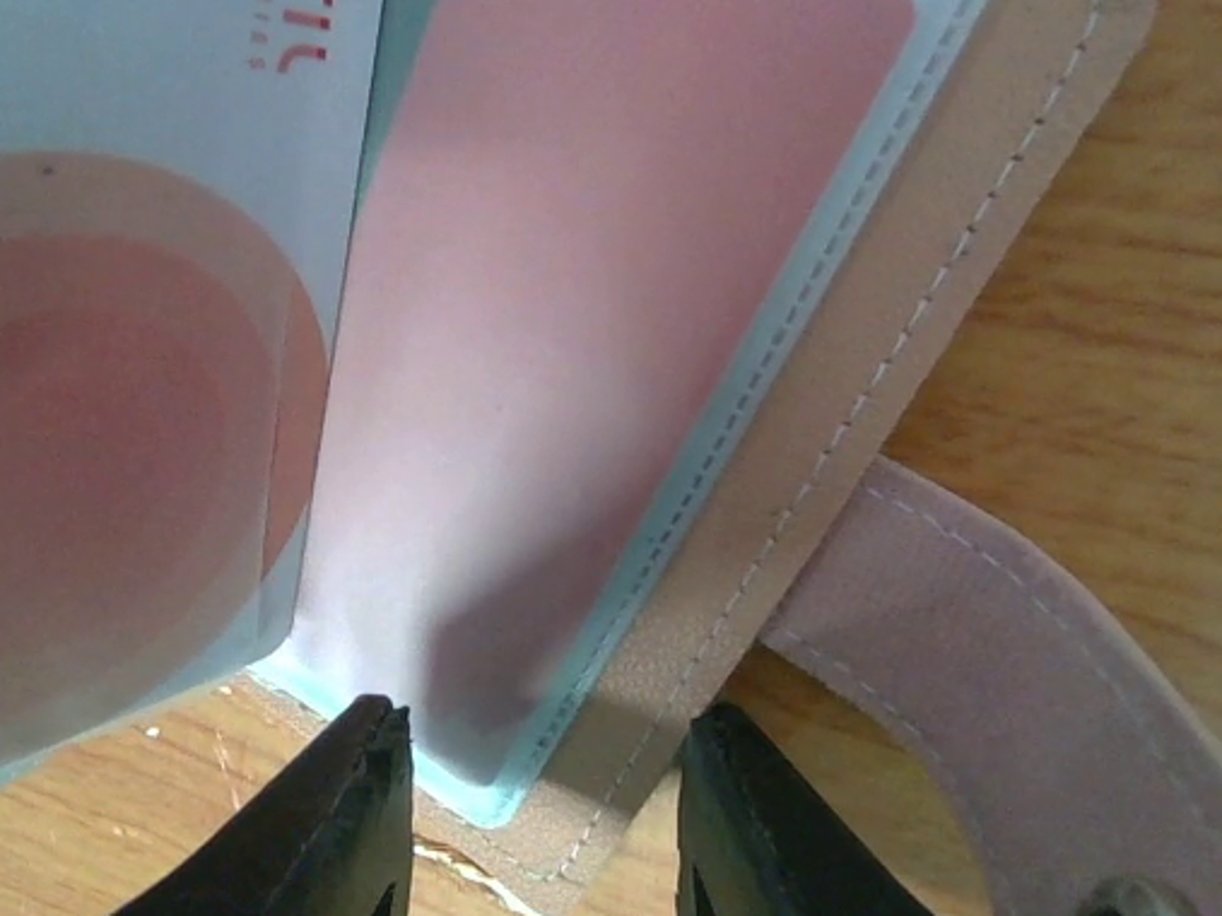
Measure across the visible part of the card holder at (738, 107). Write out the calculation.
True size ≈ 5.2 cm
Edge pixels: (381, 137), (871, 453)
Size in pixels = √((871 − 381)² + (453 − 137)²) = 583 px
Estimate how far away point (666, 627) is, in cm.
9.0
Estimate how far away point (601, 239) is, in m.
0.08
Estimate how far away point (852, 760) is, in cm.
9.2
